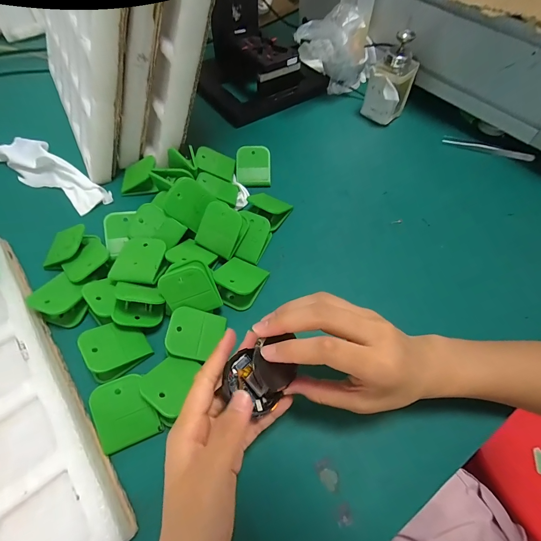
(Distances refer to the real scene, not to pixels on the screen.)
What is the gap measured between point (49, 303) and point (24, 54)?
24.05 inches

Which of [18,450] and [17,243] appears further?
[17,243]

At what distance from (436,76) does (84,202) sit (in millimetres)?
556

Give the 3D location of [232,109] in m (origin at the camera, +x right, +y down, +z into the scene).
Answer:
(-0.062, -0.260, 0.494)

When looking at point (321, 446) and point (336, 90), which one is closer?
point (321, 446)

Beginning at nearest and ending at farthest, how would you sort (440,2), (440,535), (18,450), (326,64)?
(18,450) < (440,535) < (440,2) < (326,64)

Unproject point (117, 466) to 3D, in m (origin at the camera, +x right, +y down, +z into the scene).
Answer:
(-0.127, 0.162, 0.252)

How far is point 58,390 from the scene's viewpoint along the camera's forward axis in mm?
255

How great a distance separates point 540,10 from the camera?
37.1cm

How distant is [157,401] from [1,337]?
6.41 inches

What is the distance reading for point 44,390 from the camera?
25.4 centimetres

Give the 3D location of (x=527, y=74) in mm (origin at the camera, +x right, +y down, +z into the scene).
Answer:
(323, -247, 384)

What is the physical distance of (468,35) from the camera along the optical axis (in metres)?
0.420

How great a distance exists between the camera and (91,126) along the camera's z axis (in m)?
0.375

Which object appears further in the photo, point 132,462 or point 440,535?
point 440,535

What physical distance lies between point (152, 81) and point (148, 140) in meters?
0.078

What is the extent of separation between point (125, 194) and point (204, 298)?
21.3 cm

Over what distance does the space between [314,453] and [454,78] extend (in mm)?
546

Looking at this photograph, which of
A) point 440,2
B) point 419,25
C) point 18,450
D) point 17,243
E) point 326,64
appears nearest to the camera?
point 18,450

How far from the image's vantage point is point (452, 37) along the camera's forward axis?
1.436 ft

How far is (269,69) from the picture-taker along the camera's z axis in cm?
47.0

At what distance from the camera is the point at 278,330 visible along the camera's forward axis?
0.682ft

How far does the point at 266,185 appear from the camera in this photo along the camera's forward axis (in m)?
0.420
